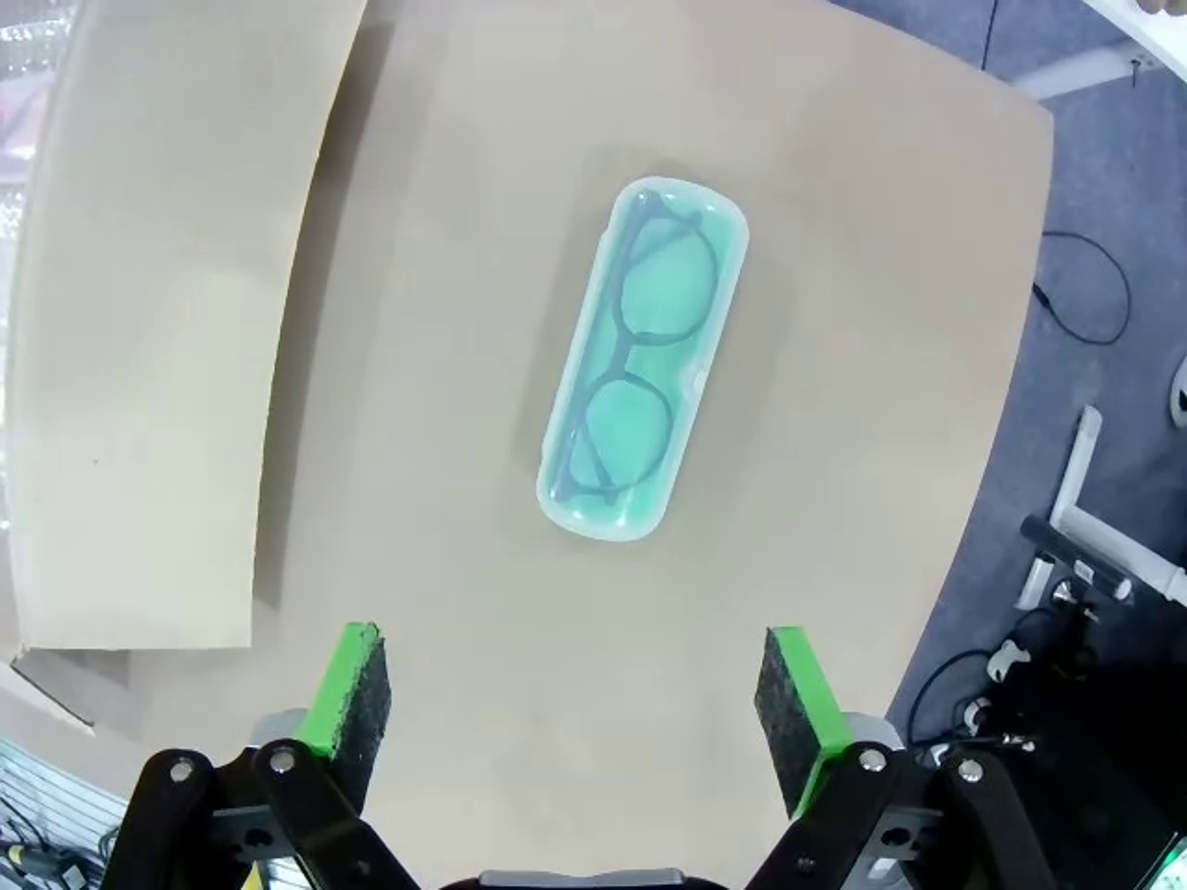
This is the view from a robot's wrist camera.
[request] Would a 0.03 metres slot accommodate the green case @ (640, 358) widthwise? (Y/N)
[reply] N
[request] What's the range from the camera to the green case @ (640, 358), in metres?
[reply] 0.294 metres
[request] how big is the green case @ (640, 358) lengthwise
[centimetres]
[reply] 17.0 centimetres
